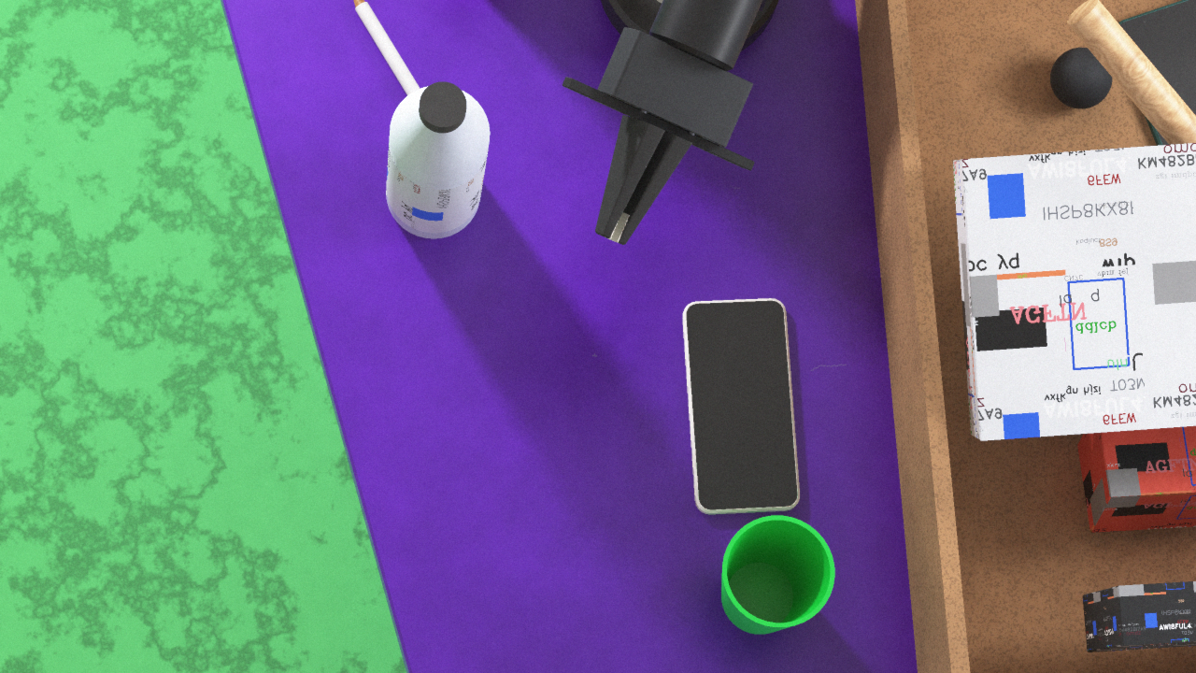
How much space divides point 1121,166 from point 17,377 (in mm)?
1305

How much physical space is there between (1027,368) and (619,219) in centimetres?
32.9

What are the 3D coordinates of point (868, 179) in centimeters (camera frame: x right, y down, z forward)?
(18.8, -10.9, 238.7)

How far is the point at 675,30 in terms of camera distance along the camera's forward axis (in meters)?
2.02

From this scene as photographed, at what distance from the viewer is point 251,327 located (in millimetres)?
3195

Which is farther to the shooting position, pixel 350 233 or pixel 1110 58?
pixel 350 233

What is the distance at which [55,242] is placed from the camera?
3.20m

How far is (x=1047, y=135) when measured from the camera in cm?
240.2

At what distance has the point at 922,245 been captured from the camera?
225.4 centimetres

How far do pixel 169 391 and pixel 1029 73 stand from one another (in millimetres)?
1061

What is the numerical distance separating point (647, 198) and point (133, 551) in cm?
122.3

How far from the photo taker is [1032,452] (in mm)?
2348

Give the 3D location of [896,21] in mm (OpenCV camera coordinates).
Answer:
(199, -209, 2289)

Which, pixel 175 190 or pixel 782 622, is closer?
pixel 782 622

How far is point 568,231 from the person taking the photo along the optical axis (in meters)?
2.36

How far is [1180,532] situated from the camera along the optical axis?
2.34 m
